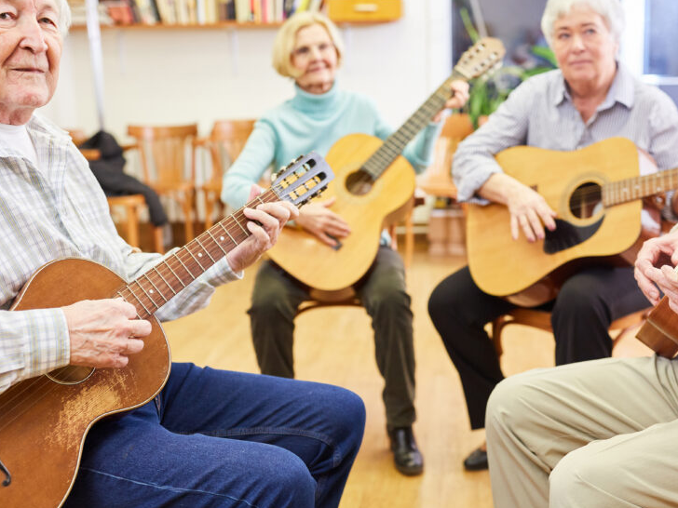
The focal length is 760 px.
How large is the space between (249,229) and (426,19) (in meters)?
4.46

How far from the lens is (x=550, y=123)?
2.27 metres

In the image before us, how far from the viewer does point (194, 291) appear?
1586 mm

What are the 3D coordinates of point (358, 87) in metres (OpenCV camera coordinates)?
(0.15, -1.25, 5.72)

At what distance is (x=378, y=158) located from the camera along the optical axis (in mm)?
2388

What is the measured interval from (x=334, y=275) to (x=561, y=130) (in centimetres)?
81

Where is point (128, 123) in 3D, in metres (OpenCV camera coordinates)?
(-1.64, -1.03, 6.08)

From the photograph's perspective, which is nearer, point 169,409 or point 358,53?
point 169,409

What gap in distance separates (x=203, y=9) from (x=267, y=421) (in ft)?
15.4

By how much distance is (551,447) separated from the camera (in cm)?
143

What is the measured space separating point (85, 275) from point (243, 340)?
2.26 metres

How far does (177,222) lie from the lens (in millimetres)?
6114

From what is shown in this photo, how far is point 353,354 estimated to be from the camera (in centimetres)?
331

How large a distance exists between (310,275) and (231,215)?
2.79 ft

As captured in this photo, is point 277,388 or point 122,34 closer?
point 277,388

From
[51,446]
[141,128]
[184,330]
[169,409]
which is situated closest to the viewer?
[51,446]

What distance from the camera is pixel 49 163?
56.4 inches

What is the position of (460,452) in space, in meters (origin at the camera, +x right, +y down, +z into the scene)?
(0.38, 0.62, 2.38)

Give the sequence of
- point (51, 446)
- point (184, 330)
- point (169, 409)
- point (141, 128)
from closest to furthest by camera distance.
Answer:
point (51, 446), point (169, 409), point (184, 330), point (141, 128)

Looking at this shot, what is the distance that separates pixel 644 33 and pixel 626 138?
3954 millimetres

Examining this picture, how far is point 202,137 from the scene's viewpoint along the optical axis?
5.93 m

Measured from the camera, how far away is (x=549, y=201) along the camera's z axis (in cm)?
211

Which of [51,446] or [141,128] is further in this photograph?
[141,128]
